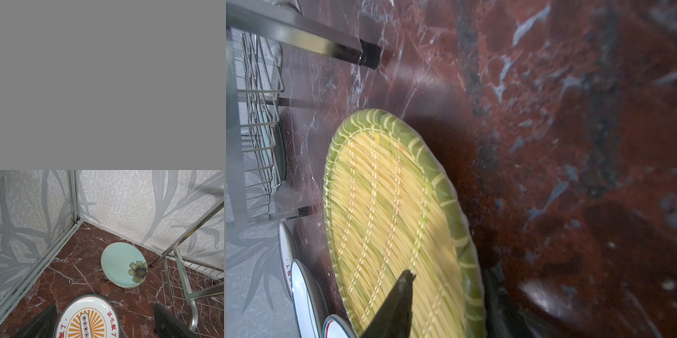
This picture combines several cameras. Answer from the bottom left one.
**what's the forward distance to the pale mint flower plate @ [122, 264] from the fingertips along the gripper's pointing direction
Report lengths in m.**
0.28 metres.

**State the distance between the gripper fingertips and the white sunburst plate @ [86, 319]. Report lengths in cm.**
24 centimetres.

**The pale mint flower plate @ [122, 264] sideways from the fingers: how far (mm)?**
Right: 72 millimetres.

